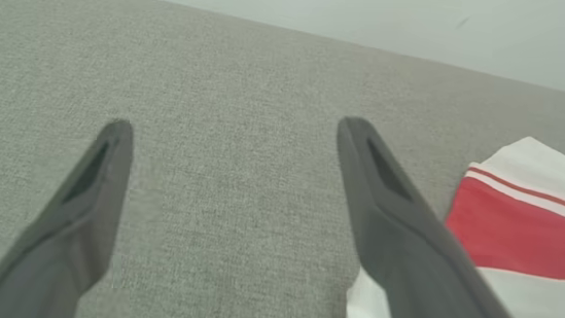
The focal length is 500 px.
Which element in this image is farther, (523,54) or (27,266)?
(523,54)

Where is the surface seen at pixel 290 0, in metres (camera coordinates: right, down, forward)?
(0.010, -0.202, 0.622)

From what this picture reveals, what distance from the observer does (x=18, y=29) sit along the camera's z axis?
342 mm

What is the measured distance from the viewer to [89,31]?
0.361 metres

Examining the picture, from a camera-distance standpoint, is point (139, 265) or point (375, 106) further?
point (375, 106)

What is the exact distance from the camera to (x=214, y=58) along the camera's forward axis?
36.5 cm

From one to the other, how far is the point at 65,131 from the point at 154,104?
5.7 centimetres

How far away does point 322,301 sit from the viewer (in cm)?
22.5

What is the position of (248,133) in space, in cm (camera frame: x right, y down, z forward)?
(-2.1, -1.6, 29.8)

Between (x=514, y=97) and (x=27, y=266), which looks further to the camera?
(x=514, y=97)

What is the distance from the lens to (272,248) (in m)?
0.237

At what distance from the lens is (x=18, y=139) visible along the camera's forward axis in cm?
25.0

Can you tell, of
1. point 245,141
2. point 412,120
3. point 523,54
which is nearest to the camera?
point 245,141

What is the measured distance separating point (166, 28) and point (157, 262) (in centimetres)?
23.7

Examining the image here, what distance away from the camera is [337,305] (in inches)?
8.89

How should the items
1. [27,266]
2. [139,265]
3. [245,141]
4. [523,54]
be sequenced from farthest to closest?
[523,54]
[245,141]
[139,265]
[27,266]

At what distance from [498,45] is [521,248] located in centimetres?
47.0

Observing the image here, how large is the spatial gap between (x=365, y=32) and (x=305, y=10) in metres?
0.084

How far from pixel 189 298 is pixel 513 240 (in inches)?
6.72

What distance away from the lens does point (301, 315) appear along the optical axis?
0.714 feet

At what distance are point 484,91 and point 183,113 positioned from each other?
0.908 ft

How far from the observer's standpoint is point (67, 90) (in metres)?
0.291

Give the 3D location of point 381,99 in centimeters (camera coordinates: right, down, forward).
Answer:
(7.2, -4.5, 37.6)
